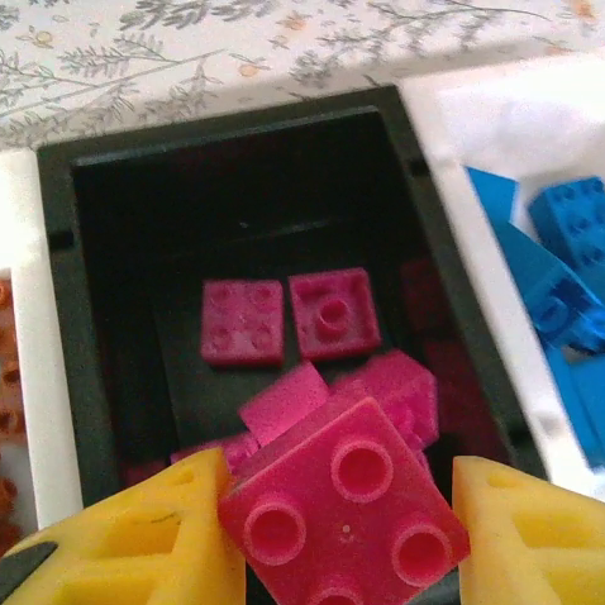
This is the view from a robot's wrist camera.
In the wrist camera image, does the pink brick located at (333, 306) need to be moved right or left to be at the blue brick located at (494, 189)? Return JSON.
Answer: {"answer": "right"}
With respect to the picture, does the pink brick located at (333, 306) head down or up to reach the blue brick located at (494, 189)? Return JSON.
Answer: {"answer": "up"}
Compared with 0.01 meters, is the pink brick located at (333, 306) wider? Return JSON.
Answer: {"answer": true}
